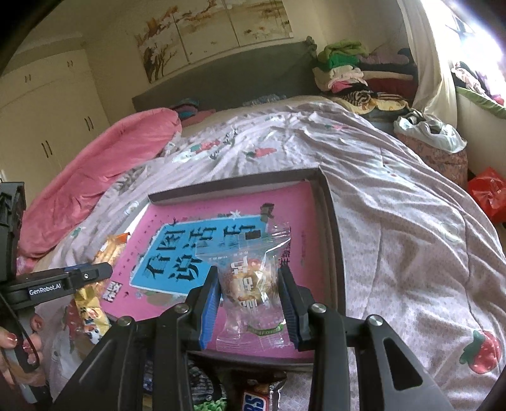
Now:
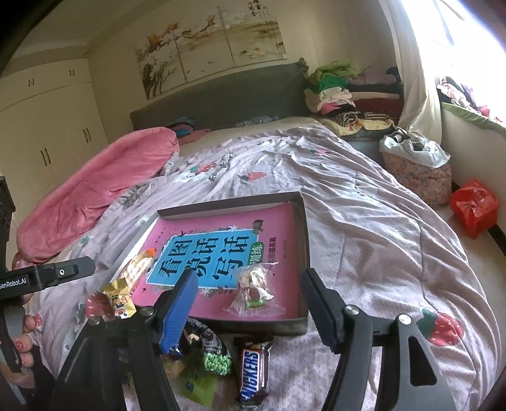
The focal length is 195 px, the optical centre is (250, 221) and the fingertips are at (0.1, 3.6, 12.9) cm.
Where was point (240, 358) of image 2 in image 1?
[240, 403]
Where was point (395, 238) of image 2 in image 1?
[441, 232]
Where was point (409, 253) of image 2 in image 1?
[456, 253]
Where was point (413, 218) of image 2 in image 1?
[455, 208]
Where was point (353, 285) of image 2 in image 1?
[392, 296]
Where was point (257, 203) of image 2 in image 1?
[266, 182]
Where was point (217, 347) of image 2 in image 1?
[206, 393]
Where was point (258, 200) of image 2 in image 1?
[267, 178]
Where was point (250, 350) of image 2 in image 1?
[253, 394]
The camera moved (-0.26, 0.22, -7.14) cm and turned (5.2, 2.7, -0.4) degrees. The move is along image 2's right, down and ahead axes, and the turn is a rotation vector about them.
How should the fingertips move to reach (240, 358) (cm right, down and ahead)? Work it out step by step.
Match in image 1: (240, 403)
Lens distortion: too large to triangulate
Depth by eye: about 14.6 cm
Right of the camera: about -0.9 cm
Down from the camera: about 12.7 cm
From the fingertips = (right, down, depth) - fingertips = (-0.9, 12.7, 14.6) - (0.1, 3.6, 12.9) = (-1.0, 9.1, 1.7) cm
If I closed now, would that point be between the fingertips? no
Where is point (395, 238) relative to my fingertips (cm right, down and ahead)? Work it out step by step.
Match in image 1: (441, 232)
Lens distortion: too large to triangulate
Depth by eye: about 20.6 cm
Right of the camera: about 19.3 cm
Down from the camera: about 2.3 cm
From the fingertips = (right, down, depth) - fingertips = (19.3, 2.3, 20.6) - (0.1, 3.6, 12.9) = (19.2, -1.3, 7.7) cm
If I closed now, would that point be between the fingertips? no
